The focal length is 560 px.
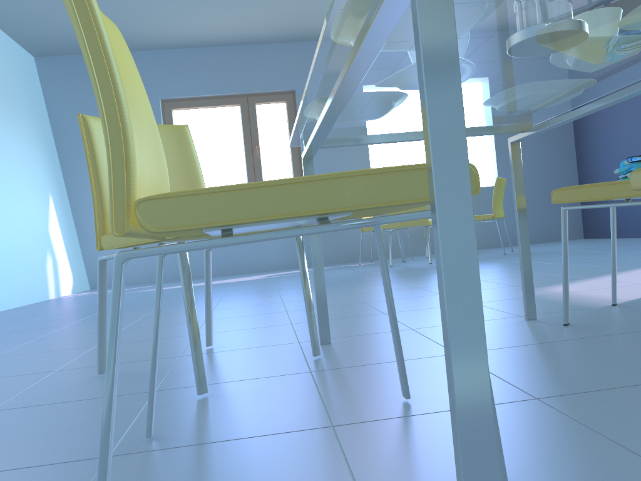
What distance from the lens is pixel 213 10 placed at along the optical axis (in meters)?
5.13

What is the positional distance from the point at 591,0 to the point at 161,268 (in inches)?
29.0

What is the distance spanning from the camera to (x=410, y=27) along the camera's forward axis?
0.75 meters

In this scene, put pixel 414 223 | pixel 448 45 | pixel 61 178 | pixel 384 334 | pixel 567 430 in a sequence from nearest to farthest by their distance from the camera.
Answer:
pixel 448 45, pixel 567 430, pixel 384 334, pixel 414 223, pixel 61 178

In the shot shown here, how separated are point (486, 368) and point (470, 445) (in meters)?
0.06

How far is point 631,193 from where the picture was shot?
1.39 meters

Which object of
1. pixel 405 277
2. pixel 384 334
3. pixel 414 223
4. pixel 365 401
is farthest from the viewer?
pixel 414 223

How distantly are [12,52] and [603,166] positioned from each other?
20.1ft

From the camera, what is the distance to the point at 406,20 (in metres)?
0.72

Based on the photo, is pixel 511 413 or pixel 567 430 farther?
pixel 511 413

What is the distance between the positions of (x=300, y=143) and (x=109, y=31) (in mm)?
787

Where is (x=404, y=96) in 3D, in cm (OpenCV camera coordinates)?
(17, -29, 113)

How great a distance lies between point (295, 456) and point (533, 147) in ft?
20.8

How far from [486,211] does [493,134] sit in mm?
5009

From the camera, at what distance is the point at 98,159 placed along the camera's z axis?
1.45 meters

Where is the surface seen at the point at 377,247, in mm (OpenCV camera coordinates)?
(104, 13, 1004)

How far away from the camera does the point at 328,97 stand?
1079 mm

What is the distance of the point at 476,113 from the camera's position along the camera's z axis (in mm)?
1374

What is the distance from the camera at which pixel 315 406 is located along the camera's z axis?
1.02 m

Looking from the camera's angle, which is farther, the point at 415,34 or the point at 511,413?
the point at 511,413

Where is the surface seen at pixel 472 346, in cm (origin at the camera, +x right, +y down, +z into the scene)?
(12, 9, 46)

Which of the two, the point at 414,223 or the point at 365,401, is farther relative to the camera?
the point at 414,223

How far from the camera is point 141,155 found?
2.46 ft
